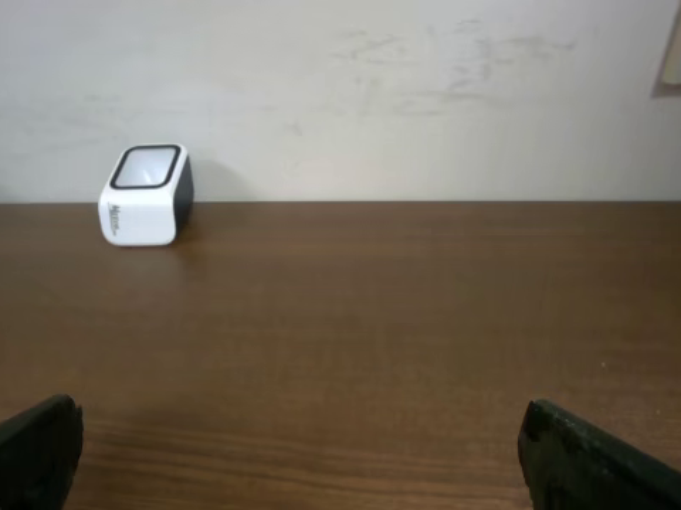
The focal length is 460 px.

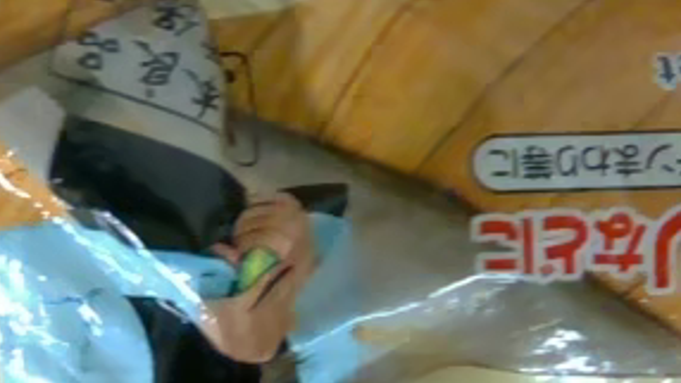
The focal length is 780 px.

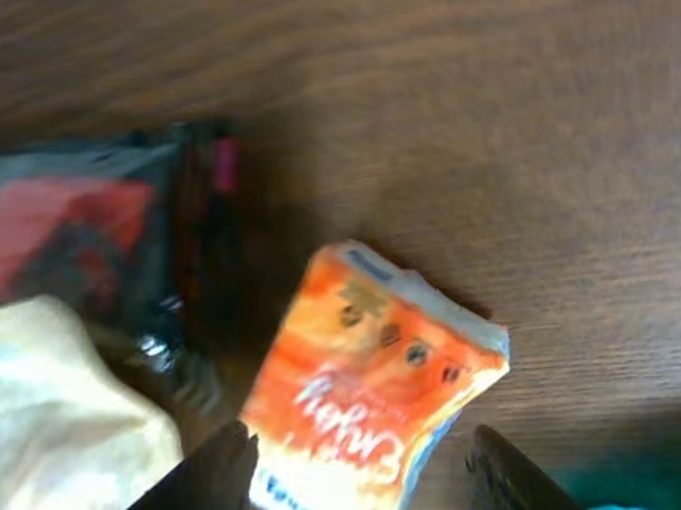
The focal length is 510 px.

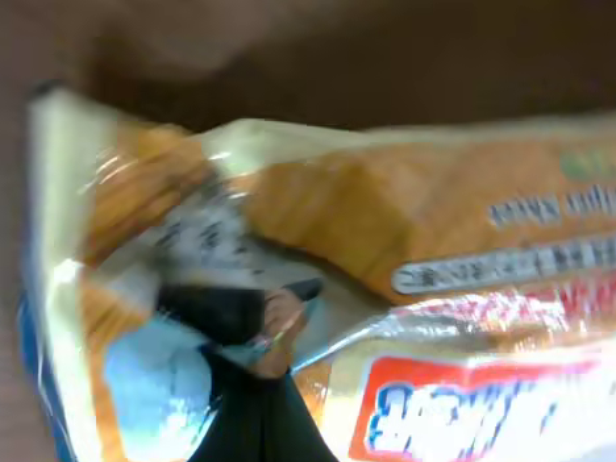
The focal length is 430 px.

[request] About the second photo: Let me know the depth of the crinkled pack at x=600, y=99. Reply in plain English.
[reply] I'd estimate 8.2 centimeters.
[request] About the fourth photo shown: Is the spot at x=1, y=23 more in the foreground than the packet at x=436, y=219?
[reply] yes
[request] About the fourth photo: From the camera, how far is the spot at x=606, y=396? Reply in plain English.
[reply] Approximately 12.1 centimeters.
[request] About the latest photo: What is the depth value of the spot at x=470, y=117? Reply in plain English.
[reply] About 10.3 centimeters.
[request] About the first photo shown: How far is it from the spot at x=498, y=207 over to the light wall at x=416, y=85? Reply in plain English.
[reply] Roughly 18.5 centimeters.
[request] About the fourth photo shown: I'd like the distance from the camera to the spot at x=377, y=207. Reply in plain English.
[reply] About 9.7 centimeters from the camera.
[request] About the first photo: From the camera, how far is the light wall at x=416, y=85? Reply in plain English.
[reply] Looks like 55.9 centimeters.
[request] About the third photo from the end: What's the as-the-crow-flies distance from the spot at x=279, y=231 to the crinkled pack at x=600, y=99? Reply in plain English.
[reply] Just about 3.5 centimeters.
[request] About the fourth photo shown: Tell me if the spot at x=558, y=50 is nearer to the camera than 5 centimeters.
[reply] no
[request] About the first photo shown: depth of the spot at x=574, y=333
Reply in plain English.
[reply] 38.7 centimeters.
